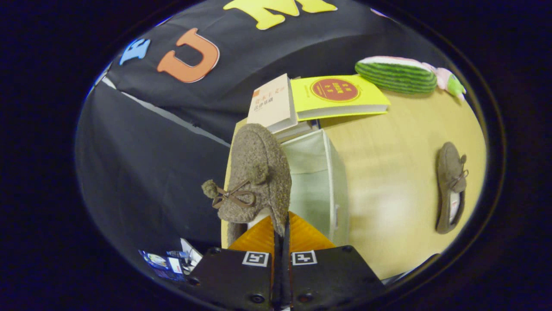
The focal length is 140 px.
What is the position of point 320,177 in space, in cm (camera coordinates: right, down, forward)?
(10.4, 4.9, 35.2)

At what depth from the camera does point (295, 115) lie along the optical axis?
1.175 ft

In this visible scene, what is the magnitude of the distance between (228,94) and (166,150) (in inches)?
20.26

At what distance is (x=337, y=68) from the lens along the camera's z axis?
449 millimetres

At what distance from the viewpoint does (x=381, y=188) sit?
0.26m

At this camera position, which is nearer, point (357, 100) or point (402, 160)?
point (402, 160)

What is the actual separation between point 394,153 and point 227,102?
0.76 meters

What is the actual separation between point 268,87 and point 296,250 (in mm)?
576

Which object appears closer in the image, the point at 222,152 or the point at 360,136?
the point at 360,136

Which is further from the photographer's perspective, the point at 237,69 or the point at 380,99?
the point at 237,69

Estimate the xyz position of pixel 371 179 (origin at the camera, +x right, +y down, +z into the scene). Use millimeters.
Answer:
(215, 49, 280)

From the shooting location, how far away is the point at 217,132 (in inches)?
34.99

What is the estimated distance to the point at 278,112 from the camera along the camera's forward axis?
37.5 centimetres

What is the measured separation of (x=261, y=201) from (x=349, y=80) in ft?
1.57

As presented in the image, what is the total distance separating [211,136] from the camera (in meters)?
0.89

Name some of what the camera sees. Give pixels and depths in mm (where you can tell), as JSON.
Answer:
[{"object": "storage box", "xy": [319, 181], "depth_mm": 349}, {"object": "tabletop", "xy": [401, 181]}, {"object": "fuzzy brown shoe", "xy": [258, 172]}, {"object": "watermelon-patterned plush", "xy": [396, 75]}]

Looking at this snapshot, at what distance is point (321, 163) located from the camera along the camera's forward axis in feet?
1.04

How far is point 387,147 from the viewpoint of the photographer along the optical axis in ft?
0.92
